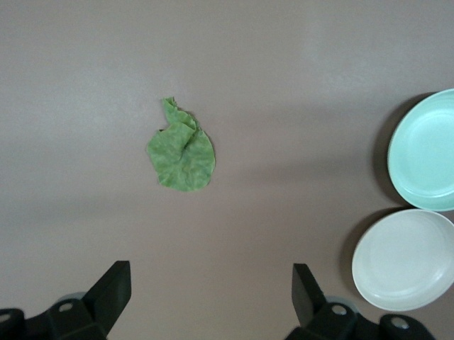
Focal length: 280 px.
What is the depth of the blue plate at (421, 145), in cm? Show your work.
Real span ≈ 17.4 cm
Edges: (421, 101), (421, 207)
Span in pixels = 207 - 101 = 106 px
Depth = focal length · real span / span in pixels = 280 · 17.4 / 106 = 46.0 cm
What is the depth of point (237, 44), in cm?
40.9
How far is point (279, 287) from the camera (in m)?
0.506
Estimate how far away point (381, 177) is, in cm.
46.7
